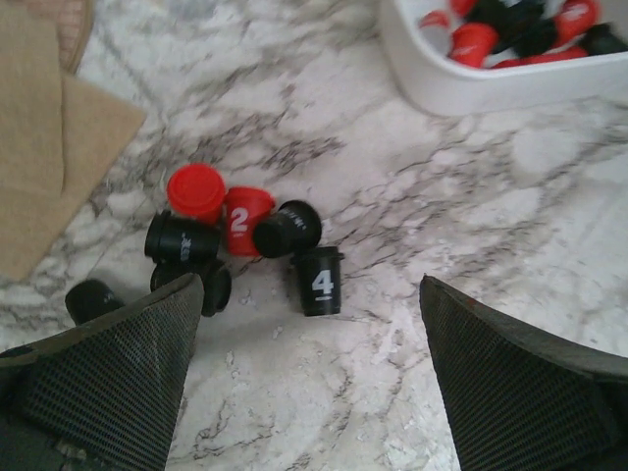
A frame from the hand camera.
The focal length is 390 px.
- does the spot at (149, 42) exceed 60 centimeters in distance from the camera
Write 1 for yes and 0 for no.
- 0
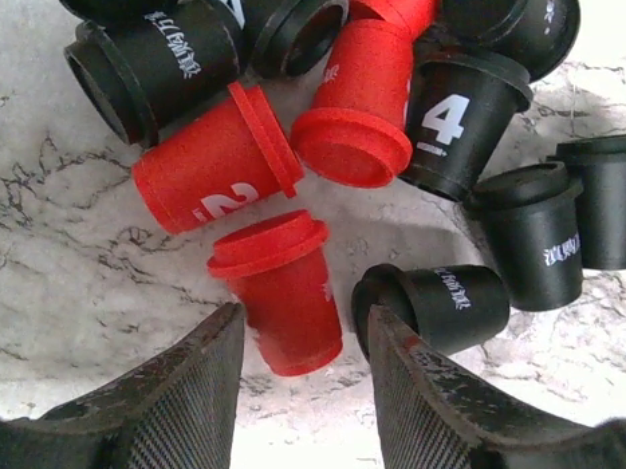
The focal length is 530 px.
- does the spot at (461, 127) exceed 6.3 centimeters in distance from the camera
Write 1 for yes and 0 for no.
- 1
